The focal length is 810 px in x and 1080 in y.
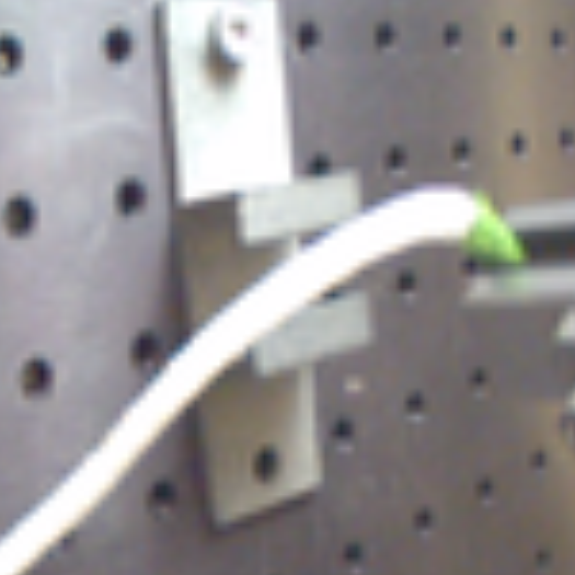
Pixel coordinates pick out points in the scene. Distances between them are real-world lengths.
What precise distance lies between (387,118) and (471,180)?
0.033 metres

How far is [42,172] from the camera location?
0.512 feet

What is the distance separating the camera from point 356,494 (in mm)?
201

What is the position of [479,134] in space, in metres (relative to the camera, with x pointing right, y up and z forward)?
(0.054, 0.033, 0.224)

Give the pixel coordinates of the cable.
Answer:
(141,425)

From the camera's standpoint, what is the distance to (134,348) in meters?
0.180

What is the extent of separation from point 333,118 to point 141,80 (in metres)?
0.051

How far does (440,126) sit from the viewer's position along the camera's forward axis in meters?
0.215

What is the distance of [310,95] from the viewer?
0.630 ft

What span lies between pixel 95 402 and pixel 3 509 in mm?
25

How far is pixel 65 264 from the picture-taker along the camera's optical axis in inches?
6.27

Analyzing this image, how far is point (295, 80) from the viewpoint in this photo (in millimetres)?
189

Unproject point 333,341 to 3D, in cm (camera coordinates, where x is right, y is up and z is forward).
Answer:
(0.9, -0.8, 16.1)

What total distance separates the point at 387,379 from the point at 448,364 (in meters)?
0.022

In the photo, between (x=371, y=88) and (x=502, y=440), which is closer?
(x=371, y=88)

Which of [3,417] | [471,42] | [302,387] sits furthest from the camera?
[471,42]

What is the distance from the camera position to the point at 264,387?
0.181m

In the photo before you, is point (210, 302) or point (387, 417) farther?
point (387, 417)

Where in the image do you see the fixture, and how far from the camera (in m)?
(241,111), 0.177 m
